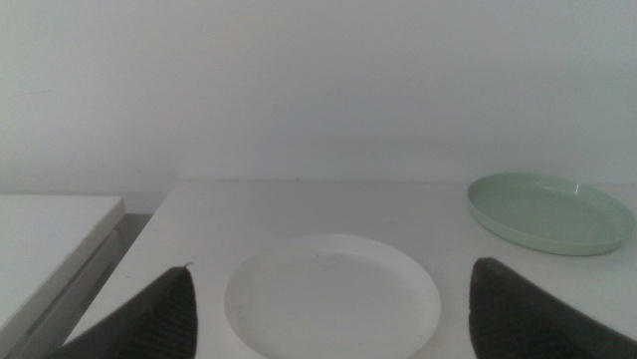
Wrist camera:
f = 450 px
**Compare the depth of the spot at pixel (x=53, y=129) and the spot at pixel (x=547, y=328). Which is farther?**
spot at pixel (x=53, y=129)

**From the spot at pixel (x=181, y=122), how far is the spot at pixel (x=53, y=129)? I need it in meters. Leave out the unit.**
0.178

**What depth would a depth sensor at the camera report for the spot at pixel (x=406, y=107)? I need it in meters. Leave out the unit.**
0.619

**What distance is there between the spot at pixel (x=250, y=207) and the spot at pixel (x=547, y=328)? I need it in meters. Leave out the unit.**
0.524

